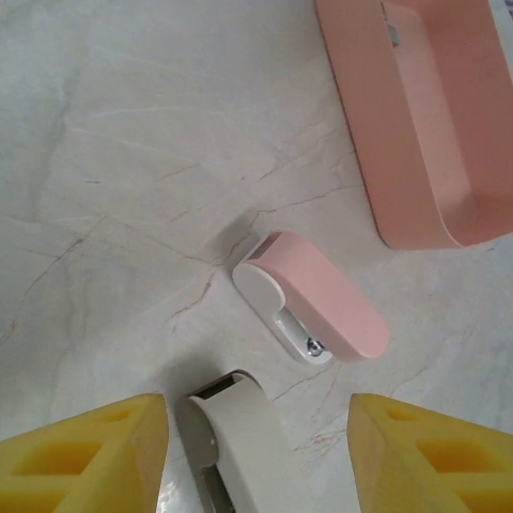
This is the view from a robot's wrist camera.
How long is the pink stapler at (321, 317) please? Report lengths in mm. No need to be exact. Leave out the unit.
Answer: 62
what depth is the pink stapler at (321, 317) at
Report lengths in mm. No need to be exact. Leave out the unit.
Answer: 165
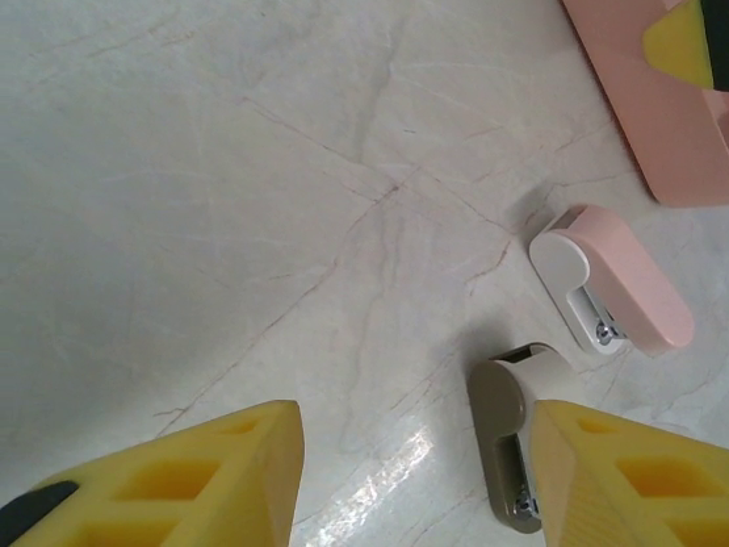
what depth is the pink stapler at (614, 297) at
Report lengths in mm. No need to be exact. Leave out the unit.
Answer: 196
